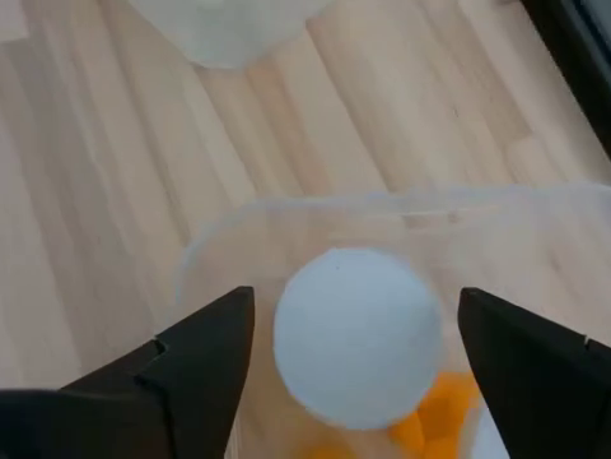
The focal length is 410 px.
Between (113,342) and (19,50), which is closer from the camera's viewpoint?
(113,342)

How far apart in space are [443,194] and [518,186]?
43 mm

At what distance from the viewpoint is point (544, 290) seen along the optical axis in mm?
193

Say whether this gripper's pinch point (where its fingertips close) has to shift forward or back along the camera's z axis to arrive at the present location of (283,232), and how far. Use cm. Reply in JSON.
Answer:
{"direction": "forward", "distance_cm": 7.1}

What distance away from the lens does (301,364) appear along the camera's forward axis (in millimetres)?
105

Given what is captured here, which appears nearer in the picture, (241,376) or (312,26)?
(241,376)

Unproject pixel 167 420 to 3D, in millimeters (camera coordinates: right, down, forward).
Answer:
(-20, 28, 60)

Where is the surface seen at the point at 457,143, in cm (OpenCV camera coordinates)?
(7.7, -4.3, 20.5)

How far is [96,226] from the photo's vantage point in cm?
16.8

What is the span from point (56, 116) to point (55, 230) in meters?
0.049

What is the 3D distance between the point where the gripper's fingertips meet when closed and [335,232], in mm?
77

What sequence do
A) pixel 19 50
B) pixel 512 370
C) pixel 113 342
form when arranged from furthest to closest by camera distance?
1. pixel 19 50
2. pixel 113 342
3. pixel 512 370

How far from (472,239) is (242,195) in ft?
0.361

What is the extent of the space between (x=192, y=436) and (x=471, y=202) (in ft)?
0.559

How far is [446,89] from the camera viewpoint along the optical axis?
21.1 cm

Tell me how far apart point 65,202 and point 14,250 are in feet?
0.083

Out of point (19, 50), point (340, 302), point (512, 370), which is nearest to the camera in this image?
point (512, 370)

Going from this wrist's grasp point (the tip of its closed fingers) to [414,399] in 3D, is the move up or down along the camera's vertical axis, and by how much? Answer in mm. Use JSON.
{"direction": "down", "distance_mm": 25}

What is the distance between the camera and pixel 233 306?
0.091 m

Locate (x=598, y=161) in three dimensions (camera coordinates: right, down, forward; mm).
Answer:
(161, -37, 217)

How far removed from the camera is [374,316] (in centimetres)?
10.7

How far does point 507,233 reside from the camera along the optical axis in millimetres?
197

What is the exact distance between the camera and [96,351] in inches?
6.18

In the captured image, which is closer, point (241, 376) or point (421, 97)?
point (241, 376)

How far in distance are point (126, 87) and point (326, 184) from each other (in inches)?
3.84

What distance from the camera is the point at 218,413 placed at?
0.080m

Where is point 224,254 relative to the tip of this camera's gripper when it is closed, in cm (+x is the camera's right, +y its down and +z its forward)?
(-4.9, -0.9, 6.5)
